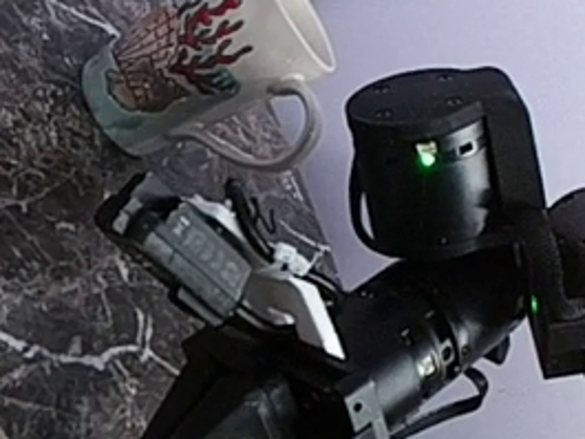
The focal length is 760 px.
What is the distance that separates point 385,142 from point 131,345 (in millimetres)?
190

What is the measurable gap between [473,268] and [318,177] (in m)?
0.539

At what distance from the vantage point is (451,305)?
30.2cm

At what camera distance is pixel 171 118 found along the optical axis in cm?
44.9

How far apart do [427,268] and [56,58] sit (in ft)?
0.888

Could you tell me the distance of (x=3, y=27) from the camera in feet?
1.333

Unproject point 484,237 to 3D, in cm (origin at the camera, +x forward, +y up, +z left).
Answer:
(29.1, -0.6, -7.5)

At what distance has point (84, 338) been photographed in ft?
1.171

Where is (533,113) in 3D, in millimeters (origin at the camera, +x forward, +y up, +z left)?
(797, 115, -264)

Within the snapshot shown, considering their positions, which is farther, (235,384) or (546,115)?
(546,115)

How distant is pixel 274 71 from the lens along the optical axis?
425 millimetres

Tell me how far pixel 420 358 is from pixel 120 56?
0.269 m

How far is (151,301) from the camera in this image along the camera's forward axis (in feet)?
1.397

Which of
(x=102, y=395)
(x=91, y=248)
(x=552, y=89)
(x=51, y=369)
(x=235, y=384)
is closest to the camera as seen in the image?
(x=235, y=384)

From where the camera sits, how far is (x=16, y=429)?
0.945 feet

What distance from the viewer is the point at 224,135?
0.643 meters

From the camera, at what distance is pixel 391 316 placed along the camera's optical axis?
293mm

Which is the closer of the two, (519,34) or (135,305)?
(135,305)

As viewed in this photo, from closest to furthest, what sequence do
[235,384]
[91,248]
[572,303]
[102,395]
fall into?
[235,384], [572,303], [102,395], [91,248]

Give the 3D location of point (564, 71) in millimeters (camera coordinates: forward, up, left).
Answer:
(786, 160, -299)

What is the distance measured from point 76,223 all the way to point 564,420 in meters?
0.584

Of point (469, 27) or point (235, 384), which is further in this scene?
point (469, 27)

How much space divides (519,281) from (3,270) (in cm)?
22.7
